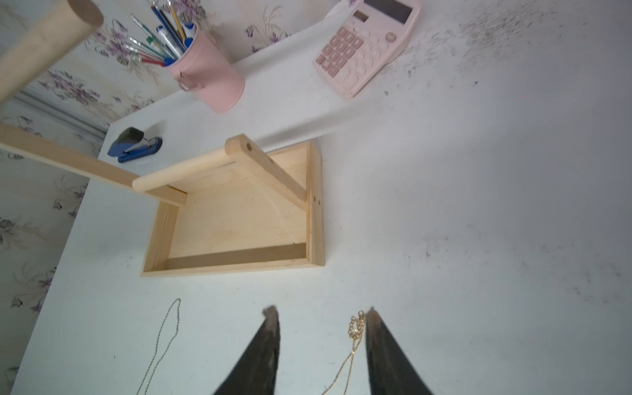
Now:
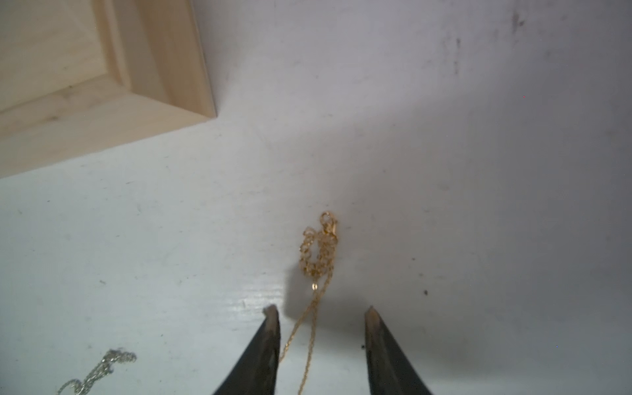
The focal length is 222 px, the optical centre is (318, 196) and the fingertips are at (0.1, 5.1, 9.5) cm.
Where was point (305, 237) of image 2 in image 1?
[351, 320]
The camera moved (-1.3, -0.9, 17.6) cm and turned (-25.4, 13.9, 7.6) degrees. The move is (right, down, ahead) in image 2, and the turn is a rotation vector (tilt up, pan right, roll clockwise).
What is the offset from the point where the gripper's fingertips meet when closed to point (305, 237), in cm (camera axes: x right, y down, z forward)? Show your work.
In image 1: (351, 320)
Lens distortion: small, but non-square pixels can throw off triangulation
Estimated depth ≈ 9.9 cm
Right of the camera = (x - centre x) · depth / focal length = (305 - 318) · 9.9 / 222 = -0.6 cm
Down from the camera = (y - centre y) · depth / focal length = (237 - 196) · 9.9 / 222 = 1.8 cm
From the fingertips = (right, down, depth) - fingertips = (-0.6, 1.8, 9.9) - (0.1, 5.1, 9.5) = (-0.7, -3.3, 0.4) cm
Between the fingers? no
